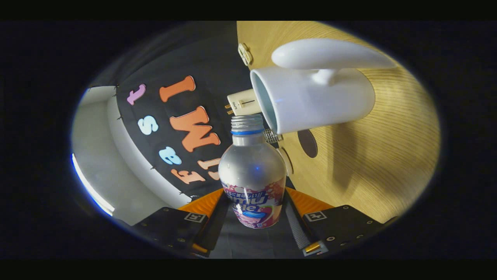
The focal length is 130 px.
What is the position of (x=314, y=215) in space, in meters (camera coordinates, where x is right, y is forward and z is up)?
(0.046, 0.070, -0.058)

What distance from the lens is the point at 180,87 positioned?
0.686 m

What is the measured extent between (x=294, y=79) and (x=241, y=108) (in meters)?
0.443

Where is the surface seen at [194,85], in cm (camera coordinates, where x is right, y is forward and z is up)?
(-38.0, 69.3, 45.8)

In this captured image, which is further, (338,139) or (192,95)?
(192,95)

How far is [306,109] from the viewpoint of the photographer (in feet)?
0.233

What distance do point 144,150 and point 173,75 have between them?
820 millimetres

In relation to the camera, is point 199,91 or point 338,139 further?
point 199,91

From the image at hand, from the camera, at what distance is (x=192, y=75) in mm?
660

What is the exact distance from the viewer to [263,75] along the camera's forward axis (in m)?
0.070

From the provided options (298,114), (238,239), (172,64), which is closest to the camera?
(298,114)

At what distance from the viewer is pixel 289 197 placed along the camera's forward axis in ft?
0.379

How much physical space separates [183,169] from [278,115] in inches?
47.30

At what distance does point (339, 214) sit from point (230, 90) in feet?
2.802

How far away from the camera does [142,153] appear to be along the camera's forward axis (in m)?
0.909

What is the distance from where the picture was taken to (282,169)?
0.110m

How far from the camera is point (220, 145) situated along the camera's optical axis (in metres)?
0.959
